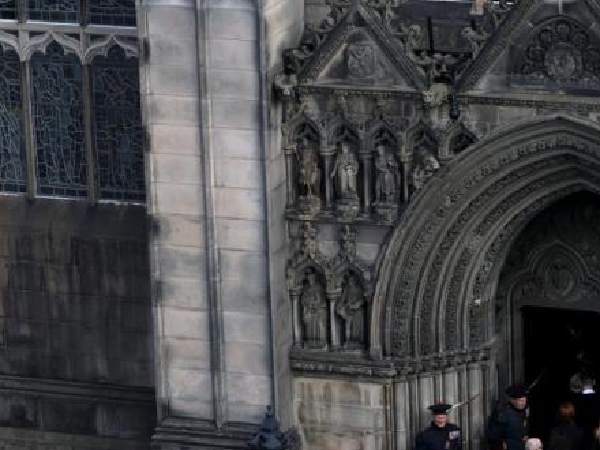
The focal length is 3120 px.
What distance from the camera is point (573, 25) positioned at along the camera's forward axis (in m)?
31.0

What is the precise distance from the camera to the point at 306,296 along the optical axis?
109 feet

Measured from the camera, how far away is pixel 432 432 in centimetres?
3281

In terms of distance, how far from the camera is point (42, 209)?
34.9 metres

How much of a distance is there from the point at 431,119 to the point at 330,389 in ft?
10.9

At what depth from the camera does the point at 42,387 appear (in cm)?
3510

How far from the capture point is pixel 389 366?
3298 centimetres

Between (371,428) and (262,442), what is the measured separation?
89.0 inches

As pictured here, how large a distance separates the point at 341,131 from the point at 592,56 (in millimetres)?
2954

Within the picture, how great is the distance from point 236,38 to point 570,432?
541 cm

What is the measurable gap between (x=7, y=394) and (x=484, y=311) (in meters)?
5.71

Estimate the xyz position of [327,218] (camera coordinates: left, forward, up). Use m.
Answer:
(-0.29, 32.75, 0.06)

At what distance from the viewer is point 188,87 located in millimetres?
32410

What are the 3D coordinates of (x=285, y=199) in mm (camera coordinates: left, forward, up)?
(151, 32885, 266)

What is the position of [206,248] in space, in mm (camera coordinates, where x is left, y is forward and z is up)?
(980, 32768, -250)

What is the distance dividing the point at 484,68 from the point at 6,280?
262 inches

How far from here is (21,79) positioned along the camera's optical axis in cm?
3475

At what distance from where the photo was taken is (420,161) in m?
32.2
